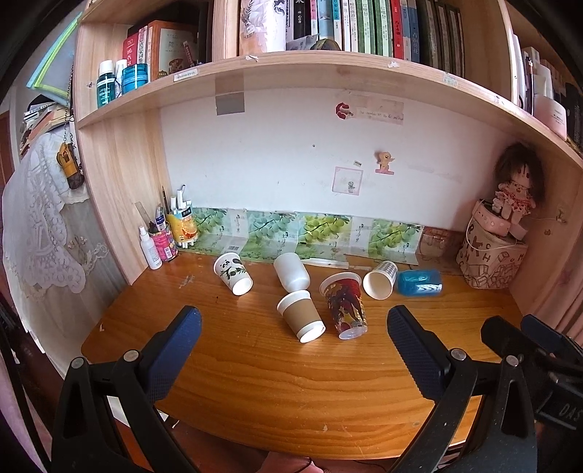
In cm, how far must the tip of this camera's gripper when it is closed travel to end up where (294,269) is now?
36.8

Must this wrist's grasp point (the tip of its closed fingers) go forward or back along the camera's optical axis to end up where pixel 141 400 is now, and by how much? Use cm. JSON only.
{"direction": "back", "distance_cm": 8.7}

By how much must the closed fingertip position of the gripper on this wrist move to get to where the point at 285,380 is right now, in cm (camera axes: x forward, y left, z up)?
(20.0, 1.2, -19.9)

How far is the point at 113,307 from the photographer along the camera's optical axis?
1.421 ft

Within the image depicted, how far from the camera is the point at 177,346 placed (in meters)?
0.081

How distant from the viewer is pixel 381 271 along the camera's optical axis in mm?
463

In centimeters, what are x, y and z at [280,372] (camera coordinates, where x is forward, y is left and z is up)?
(34.5, 2.0, -22.6)

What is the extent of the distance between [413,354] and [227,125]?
2.004 feet

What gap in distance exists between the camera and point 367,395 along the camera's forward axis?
0.975ft

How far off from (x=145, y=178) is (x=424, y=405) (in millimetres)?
842

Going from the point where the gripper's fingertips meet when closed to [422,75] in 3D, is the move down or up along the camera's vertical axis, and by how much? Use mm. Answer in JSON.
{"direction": "up", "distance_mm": 220}

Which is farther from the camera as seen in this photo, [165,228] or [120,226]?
[165,228]

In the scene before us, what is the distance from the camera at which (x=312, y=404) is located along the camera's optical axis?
0.960ft

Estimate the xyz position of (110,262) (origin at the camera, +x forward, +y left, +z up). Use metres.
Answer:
(0.488, 0.525, -0.055)

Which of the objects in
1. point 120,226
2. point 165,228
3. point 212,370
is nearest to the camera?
point 212,370

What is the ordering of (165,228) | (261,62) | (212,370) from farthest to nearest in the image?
1. (165,228)
2. (212,370)
3. (261,62)

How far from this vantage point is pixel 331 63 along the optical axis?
0.593 ft

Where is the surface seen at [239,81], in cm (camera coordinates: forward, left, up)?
(30.3, 9.0, 27.7)

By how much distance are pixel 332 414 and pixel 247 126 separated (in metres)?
0.644

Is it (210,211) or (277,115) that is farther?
(210,211)

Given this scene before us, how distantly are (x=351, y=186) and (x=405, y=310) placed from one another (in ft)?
1.648

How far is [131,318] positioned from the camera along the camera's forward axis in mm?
416

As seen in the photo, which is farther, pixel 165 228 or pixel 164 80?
pixel 165 228

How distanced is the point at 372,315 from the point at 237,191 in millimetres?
484

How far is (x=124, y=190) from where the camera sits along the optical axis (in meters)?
0.450

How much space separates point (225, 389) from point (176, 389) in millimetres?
94

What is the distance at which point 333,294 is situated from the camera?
1.376ft
